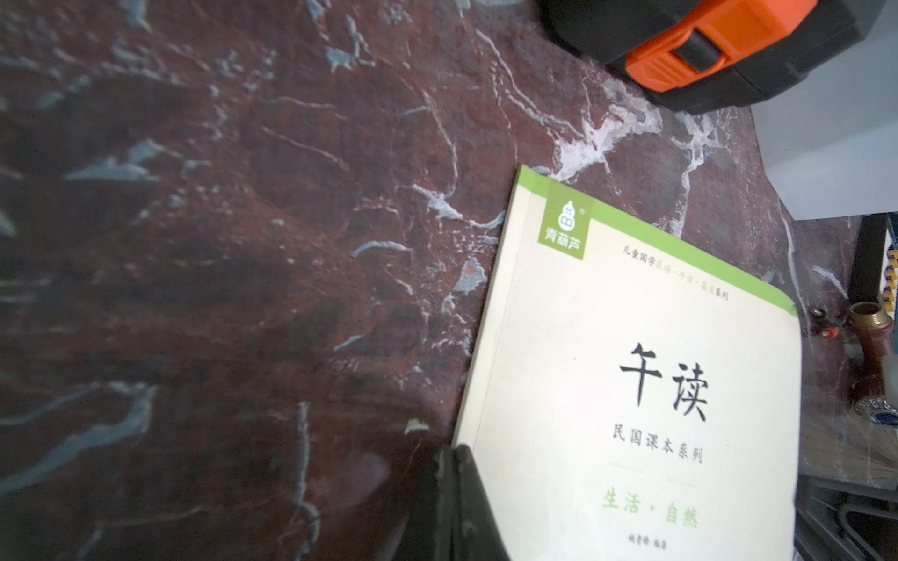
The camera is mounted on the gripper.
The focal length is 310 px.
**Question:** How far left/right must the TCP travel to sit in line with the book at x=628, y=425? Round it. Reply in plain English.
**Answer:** Close to 0.07m right.

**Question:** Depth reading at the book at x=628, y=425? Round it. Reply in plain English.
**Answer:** It's roughly 0.13m from the lens.

